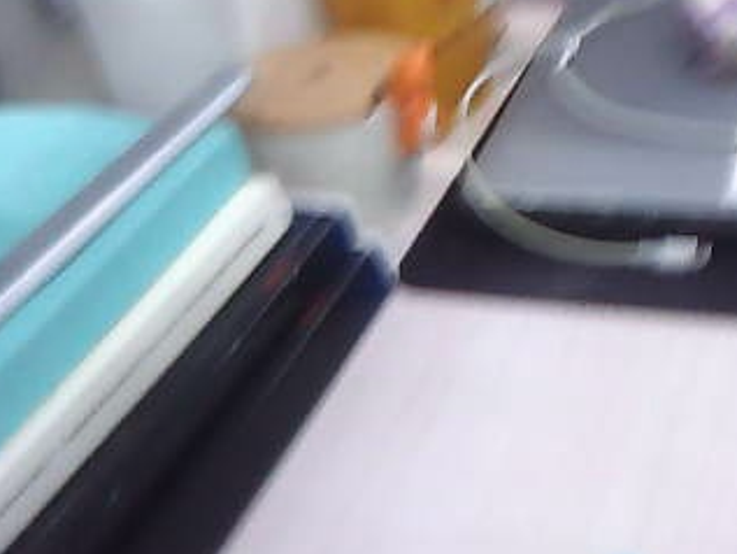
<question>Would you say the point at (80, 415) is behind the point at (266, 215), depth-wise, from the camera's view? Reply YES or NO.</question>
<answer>NO</answer>
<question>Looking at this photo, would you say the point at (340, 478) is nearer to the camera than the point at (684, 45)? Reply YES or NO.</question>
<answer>YES</answer>
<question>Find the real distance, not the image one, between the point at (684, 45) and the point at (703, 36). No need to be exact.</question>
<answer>17 mm</answer>
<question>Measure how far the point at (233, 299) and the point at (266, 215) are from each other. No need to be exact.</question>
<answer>45 mm</answer>
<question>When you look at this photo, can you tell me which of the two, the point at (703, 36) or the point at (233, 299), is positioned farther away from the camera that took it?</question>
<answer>the point at (703, 36)</answer>
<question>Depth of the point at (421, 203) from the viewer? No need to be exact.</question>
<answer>552 mm</answer>
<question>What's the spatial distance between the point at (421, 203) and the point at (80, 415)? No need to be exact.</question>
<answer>232 mm</answer>
